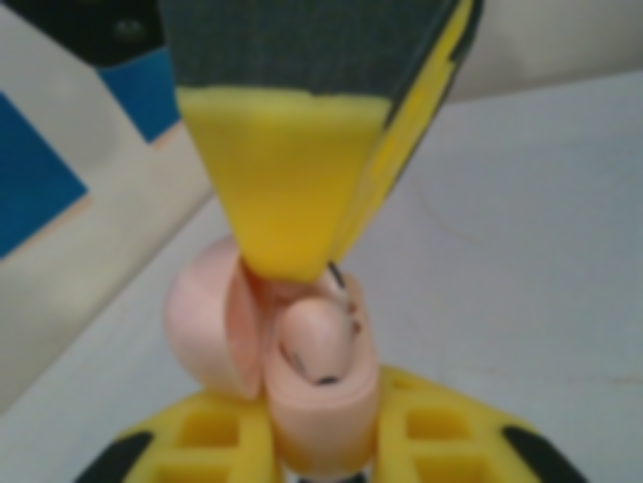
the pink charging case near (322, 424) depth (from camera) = 67 mm.
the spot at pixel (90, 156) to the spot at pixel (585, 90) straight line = 677 mm.
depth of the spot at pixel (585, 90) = 493 mm.
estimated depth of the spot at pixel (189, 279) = 73 mm.
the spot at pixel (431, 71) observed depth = 69 mm.
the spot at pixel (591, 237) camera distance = 324 mm.
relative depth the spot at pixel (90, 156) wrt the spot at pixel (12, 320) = 79 mm.
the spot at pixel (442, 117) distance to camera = 588 mm.
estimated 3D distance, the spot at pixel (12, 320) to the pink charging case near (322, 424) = 582 mm.
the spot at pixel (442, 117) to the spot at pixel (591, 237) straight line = 324 mm.
